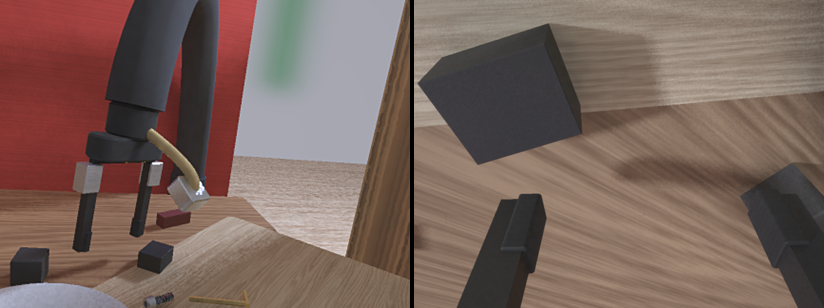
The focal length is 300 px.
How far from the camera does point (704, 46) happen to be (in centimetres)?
12.4

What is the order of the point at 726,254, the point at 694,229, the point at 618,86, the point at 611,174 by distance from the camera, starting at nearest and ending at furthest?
1. the point at 618,86
2. the point at 611,174
3. the point at 694,229
4. the point at 726,254

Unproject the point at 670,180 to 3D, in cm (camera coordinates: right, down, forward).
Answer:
(2.9, 1.4, 16.8)

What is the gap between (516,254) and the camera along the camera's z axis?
0.324 ft

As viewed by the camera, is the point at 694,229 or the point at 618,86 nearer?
the point at 618,86

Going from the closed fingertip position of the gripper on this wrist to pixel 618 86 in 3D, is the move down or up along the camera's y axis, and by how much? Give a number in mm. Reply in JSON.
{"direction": "up", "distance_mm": 49}

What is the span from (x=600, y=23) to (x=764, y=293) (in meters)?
0.268

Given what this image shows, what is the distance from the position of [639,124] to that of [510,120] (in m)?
0.061

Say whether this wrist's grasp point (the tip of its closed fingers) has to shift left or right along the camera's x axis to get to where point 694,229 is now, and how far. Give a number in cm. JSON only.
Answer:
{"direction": "right", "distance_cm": 3.8}

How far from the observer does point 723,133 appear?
6.04 inches

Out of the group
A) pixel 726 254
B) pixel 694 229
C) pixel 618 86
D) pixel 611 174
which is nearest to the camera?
pixel 618 86

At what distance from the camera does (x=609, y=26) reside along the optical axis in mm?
114

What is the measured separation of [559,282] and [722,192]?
12.9cm

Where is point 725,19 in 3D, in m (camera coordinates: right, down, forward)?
(0.042, -0.053, 0.118)

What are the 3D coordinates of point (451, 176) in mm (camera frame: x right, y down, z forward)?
(-82, 11, 147)

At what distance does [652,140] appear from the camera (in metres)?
0.150

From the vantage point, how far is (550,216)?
173 mm

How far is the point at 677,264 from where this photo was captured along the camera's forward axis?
0.220 m

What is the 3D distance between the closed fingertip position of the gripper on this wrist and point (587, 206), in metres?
0.057

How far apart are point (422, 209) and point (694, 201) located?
0.150 metres

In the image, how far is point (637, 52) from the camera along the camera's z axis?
0.399 feet

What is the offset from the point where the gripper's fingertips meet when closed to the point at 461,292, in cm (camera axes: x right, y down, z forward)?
(-12.0, 7.3, 8.1)

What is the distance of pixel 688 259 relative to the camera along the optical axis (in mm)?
219

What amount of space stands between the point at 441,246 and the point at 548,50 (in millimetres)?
144

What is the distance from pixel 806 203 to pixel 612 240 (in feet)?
0.366

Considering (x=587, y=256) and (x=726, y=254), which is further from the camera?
(x=726, y=254)
